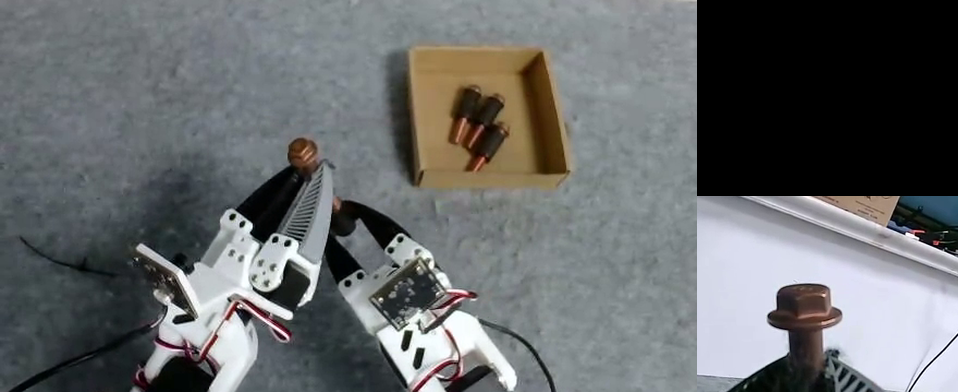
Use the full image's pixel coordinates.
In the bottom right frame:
Q1. What's the distance to the spot at pixel 754,306 from the camera position?
A1. 528 mm

Q2. What's the distance to the spot at pixel 915,306 from the camera position?
A2. 695 mm

Q3. What's the distance to the bolt at 805,310 from the camera position?
A3. 120 mm

Q4. What's the distance to the spot at pixel 881,206 from the camera position?
A4. 595 mm

Q5. What's the distance to the spot at pixel 834,273 from the camera position?
A5. 579 mm

Q6. What's the distance to the spot at pixel 877,277 from the camera position?
A6. 627 mm

Q7. Roughly how far is the bolt at 805,310 from the spot at pixel 881,206 in the actual scene?
A7. 501 mm

